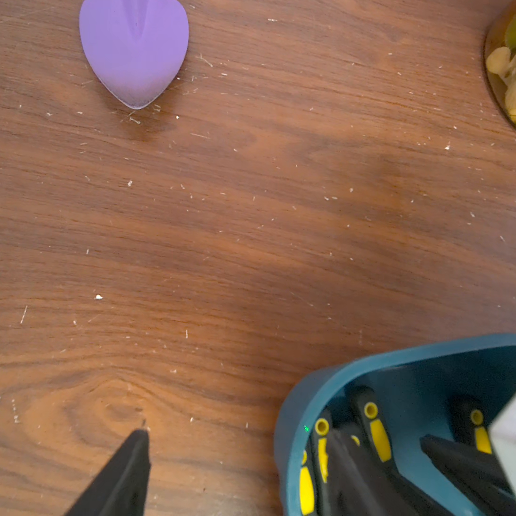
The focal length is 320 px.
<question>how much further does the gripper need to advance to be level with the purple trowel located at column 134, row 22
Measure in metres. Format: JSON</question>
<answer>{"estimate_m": 0.206}</answer>
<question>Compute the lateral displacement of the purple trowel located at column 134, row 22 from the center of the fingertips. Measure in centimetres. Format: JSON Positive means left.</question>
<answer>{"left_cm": 7.0}</answer>
